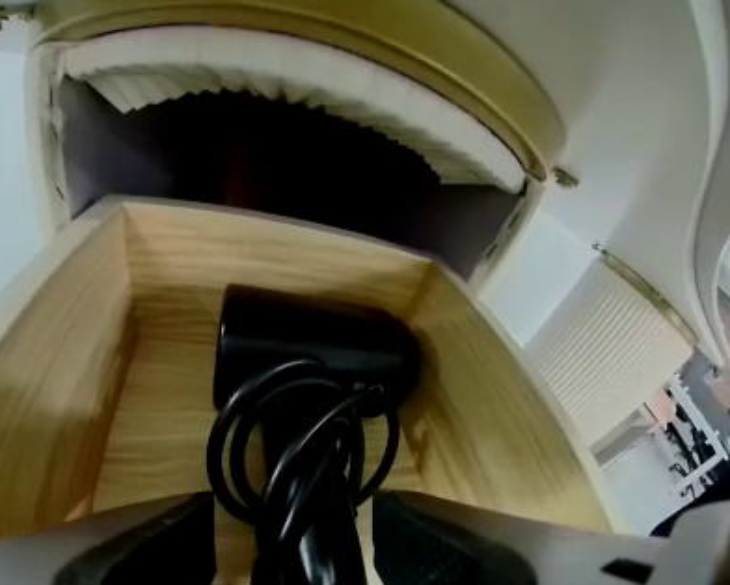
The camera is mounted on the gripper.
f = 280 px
What's the range from the camera to the hair dryer at (311, 347)?
A. 270 mm
B. 128 mm
B
What's the range from the camera to the point at (540, 509)?
A. 94 mm
B. 44 mm
C. 9 mm
D. 20 mm
A
What's the range from the camera to the point at (529, 362)?
A. 71 mm
B. 134 mm
B
